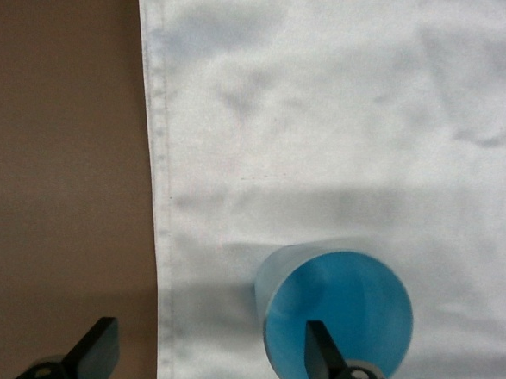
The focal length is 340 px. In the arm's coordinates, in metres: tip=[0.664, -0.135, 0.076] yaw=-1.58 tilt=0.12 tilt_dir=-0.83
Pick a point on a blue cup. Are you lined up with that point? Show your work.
Blue cup: pixel (342, 288)
Going straight down, the gripper lands at: (209, 297)
Error right in the picture ≈ 0.093 m
Error up in the picture ≈ 0.006 m
Picture right, in the arm's axes = (cos(yaw), sin(yaw)) = (cos(-1.58), sin(-1.58)) = (-0.009, -1.000)
Picture up, in the arm's axes = (-sin(yaw), cos(yaw)) = (1.000, -0.009)
Move = error right × picture right + error up × picture up = 0.093 × (-0.009, -1.000) + 0.006 × (1.000, -0.009) = (0.005, -0.093) m
Target = tip + move = (0.664, -0.135) + (0.005, -0.093) = (0.669, -0.228) m
Length of the move = √(0.005² + (-0.093)²) = 0.093 m
Lined up (within 0.02 m)? 0.093 ≥ 0.02, so no
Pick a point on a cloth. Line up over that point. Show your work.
Cloth: pixel (309, 121)
Going straight down, the gripper lands at: (209, 297)
Error right in the picture ≈ 0.075 m
Error up in the picture ≈ 0.125 m
Picture right, in the arm's axes = (cos(yaw), sin(yaw)) = (cos(-1.58), sin(-1.58)) = (-0.009, -1.000)
Picture up, in the arm's axes = (-sin(yaw), cos(yaw)) = (1.000, -0.009)
Move = error right × picture right + error up × picture up = 0.075 × (-0.009, -1.000) + 0.125 × (1.000, -0.009) = (0.124, -0.076) m
Target = tip + move = (0.664, -0.135) + (0.124, -0.076) = (0.788, -0.211) m
Length of the move = √(0.124² + (-0.076)²) = 0.145 m
Already lined up (within 0.02 m)? 0.145 ≥ 0.02, so no
